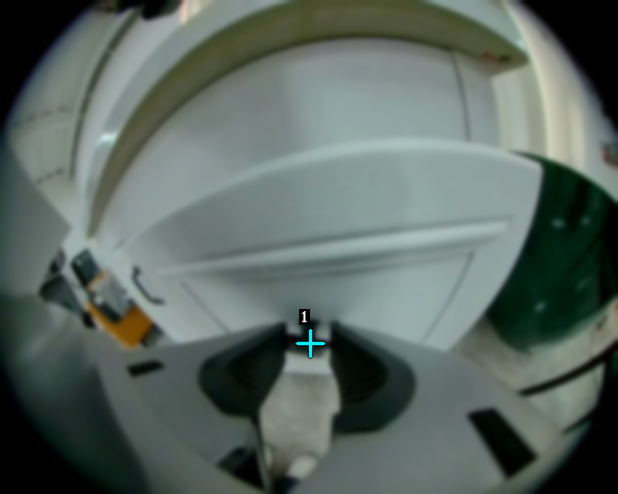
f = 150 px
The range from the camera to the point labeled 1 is 0.098 m.
